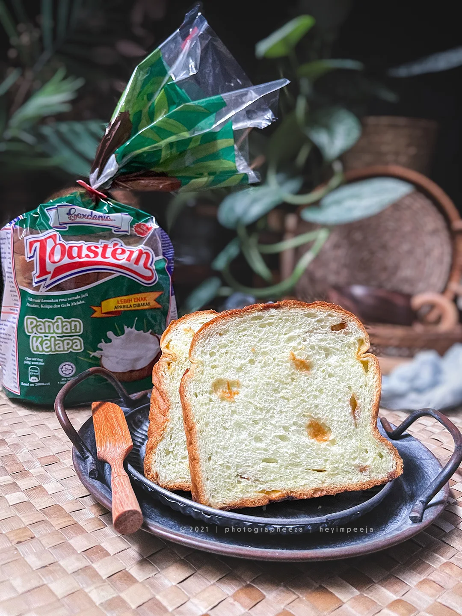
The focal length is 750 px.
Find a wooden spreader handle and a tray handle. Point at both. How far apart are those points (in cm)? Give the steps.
Wooden spreader handle: pixel (116, 456), depth ≈ 41.1 cm
Tray handle: pixel (67, 421), depth ≈ 42.3 cm
Difference across the image ≈ 3.4 cm
Depth difference = 42.3 - 41.1 = 1.2 cm
Total distance = √(difference across the image² + depth difference²) = √(3.4² + 1.2²) = 3.6 cm
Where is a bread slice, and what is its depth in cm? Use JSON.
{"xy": [283, 406], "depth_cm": 41.9}
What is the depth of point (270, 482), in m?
0.404
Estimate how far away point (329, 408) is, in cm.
42.2
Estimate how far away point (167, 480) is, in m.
0.414
